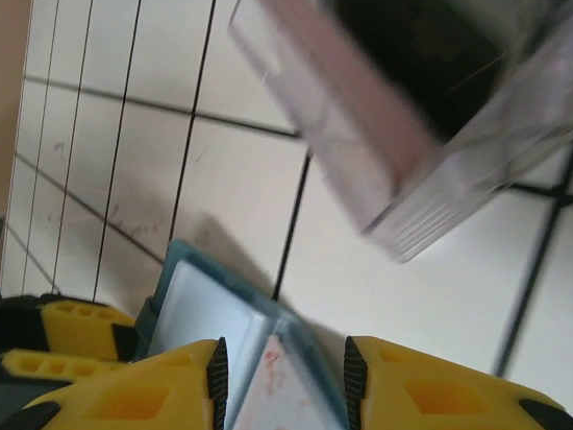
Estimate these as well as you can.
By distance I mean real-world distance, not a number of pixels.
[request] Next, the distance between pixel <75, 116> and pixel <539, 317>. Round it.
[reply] roughly 41 centimeters
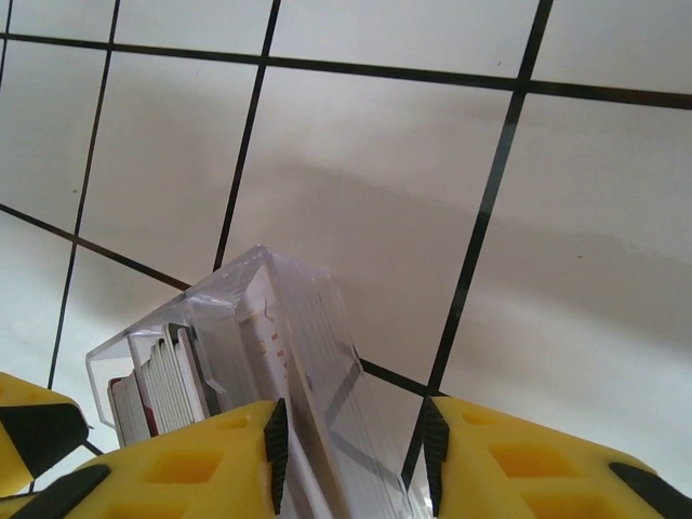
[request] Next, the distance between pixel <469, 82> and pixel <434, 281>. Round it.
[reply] roughly 6 centimeters
